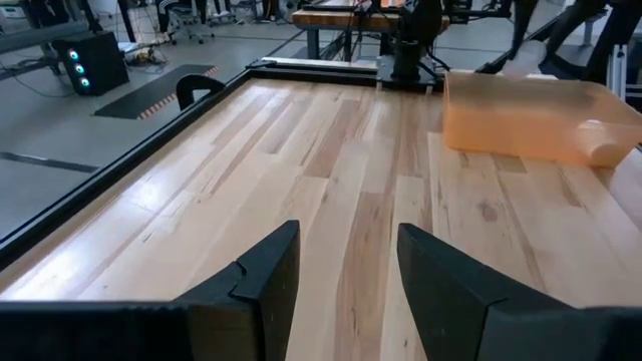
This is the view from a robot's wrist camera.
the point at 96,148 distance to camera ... 224 cm
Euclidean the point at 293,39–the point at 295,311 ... 447 cm
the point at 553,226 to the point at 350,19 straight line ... 153 cm
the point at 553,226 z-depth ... 36 cm
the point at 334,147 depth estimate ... 51 cm
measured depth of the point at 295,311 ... 28 cm
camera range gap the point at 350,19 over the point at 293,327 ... 135 cm
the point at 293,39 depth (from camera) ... 425 cm
